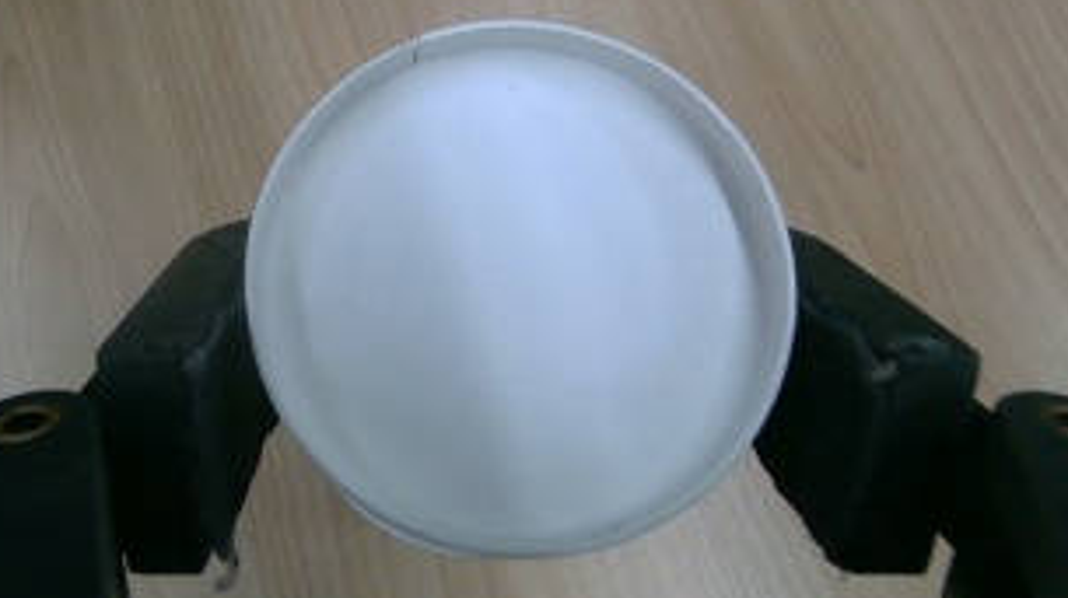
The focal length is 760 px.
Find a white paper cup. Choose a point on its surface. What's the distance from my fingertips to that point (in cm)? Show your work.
Where the fingertips would meet: at (496, 274), depth ≈ 11.2 cm
White paper cup: at (523, 260), depth ≈ 7.6 cm
Ahead = object depth − fingertip depth = 7.6 − 11.2 = -3.6 cm
Right of the fingertips ≈ 0.0 cm
Down from the fingertips ≈ -0.3 cm
Distance = √(ahead² + right² + down²) = √((-3.6)² + 0.0² + (-0.3)²) = 3.6 cm
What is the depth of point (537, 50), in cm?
8.0
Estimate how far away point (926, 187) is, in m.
0.27
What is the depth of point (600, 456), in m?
0.07
